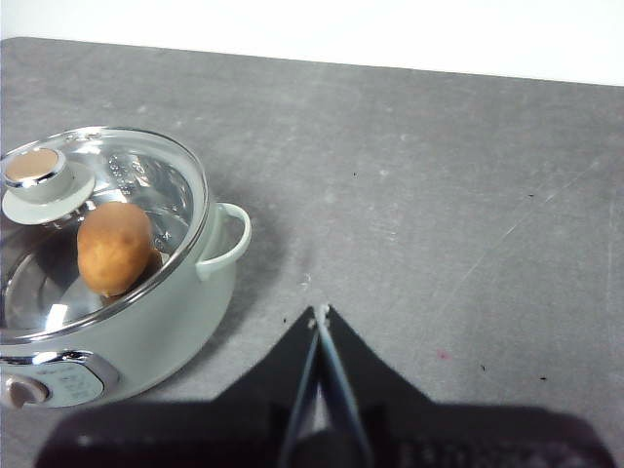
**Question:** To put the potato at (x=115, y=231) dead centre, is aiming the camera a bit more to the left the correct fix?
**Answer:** yes

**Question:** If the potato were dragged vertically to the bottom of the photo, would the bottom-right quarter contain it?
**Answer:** no

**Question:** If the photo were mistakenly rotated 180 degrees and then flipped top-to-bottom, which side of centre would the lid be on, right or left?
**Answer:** right

